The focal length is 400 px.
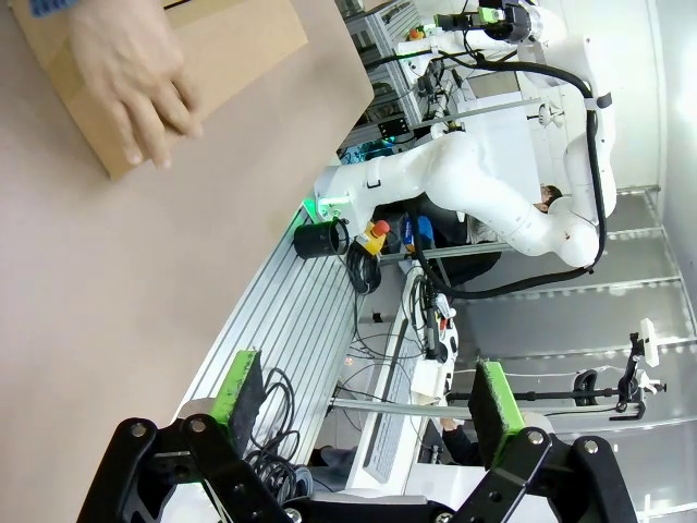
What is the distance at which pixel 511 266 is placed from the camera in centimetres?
336.2

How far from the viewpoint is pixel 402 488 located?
102.2 cm

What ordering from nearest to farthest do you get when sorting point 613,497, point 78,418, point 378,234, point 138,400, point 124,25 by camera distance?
point 613,497 < point 124,25 < point 78,418 < point 138,400 < point 378,234

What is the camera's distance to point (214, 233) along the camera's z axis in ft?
1.634

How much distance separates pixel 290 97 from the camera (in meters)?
0.666

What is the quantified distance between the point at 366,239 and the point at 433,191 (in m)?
0.312

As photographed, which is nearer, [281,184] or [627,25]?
[281,184]

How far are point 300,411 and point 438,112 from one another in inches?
68.32

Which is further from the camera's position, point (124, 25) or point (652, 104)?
point (652, 104)

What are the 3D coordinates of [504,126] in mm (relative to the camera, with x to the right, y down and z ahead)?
(803, -722, 1840)

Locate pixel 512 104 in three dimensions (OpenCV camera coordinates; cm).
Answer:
(78.4, -78.0, 167.1)

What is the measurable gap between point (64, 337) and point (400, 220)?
2.117 metres

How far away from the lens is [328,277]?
3.273ft

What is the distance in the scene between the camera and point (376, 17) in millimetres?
1540

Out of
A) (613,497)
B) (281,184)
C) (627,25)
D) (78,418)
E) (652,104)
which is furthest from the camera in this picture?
(652,104)

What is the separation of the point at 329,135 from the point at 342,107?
11.1cm

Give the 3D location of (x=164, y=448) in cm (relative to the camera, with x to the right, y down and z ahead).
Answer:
(-4.7, 4.7, 8.7)

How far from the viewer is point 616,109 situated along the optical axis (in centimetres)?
276.0

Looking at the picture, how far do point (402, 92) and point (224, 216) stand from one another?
4.923 feet

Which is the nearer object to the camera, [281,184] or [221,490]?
[221,490]

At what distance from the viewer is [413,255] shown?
122.5 cm

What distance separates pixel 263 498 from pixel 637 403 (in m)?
0.800

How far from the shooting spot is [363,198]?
0.929m
